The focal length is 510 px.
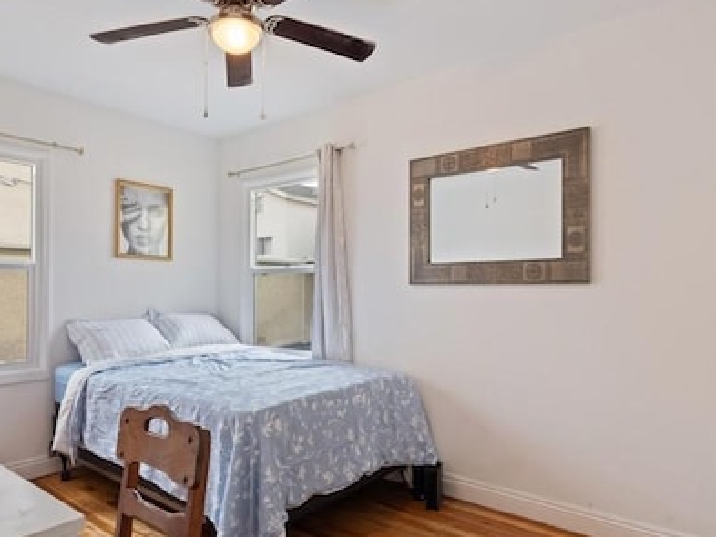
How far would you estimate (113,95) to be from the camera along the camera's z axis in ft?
10.8

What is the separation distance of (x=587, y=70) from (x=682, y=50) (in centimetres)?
38

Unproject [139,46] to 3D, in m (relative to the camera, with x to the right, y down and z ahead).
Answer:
(-1.15, -1.16, 2.64)

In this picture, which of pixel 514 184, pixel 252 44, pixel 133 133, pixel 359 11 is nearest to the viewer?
pixel 252 44

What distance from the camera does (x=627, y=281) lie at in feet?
8.23

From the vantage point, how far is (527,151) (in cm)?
280

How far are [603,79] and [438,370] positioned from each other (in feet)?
5.62

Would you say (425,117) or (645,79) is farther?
(425,117)

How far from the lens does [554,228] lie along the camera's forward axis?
272 centimetres

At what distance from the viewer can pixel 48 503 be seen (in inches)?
35.2

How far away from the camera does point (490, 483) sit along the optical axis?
9.34 feet

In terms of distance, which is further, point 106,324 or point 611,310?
point 106,324

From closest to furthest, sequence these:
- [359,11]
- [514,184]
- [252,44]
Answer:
[252,44], [359,11], [514,184]

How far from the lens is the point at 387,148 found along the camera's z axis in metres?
3.33

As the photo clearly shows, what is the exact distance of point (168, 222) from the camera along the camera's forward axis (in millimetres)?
3911

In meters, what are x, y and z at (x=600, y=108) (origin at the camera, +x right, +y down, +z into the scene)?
(1.14, -0.76, 2.63)

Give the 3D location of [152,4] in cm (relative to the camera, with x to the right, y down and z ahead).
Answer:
(-93, -118, 228)

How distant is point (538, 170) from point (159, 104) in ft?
8.11

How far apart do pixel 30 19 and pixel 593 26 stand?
2682mm

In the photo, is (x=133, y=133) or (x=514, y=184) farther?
(x=133, y=133)

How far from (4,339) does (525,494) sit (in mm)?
3183

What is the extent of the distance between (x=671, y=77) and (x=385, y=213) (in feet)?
5.13

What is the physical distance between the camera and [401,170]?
3252 mm
